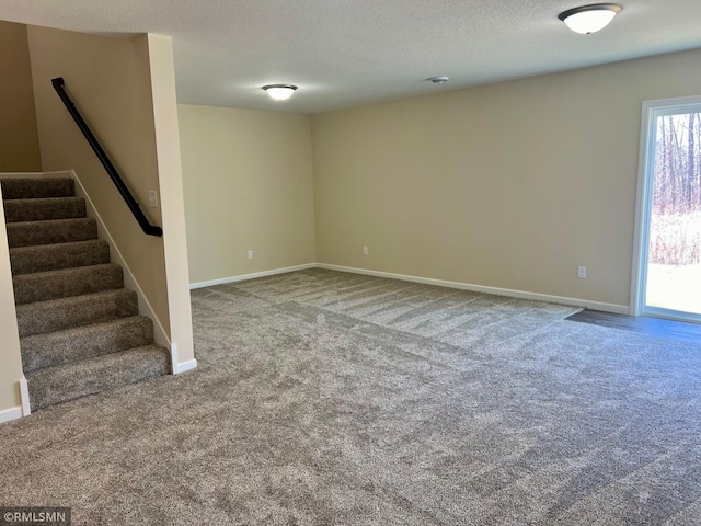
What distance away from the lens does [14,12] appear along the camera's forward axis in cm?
281

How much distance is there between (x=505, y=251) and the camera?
5660mm

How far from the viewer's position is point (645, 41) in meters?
3.82

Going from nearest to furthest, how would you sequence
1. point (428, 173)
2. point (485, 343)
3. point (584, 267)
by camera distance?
point (485, 343), point (584, 267), point (428, 173)

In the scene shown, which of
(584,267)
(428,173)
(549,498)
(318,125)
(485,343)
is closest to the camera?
(549,498)

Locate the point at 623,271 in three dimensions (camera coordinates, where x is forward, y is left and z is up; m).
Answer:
(4.80, -2.65, -0.08)

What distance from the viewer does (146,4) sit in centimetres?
276

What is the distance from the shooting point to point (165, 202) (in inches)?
137

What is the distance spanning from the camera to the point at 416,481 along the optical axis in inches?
88.7

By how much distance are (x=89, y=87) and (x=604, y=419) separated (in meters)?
4.59

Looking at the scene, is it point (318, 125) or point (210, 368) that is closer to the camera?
point (210, 368)

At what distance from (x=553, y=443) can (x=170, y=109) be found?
10.4 ft

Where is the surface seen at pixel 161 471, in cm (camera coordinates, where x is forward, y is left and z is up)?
(239, 91, -101)

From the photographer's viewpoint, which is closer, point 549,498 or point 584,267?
point 549,498

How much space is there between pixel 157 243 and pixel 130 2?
1567mm

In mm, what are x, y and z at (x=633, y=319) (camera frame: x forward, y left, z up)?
(4668, -2671, -532)

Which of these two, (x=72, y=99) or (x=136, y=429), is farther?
(x=72, y=99)

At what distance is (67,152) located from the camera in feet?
16.0

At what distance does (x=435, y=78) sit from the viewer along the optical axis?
5.02 m

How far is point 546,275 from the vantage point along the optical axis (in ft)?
17.6

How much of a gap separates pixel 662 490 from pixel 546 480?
0.48 m

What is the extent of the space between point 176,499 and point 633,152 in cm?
466

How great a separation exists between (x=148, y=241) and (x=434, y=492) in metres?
2.68
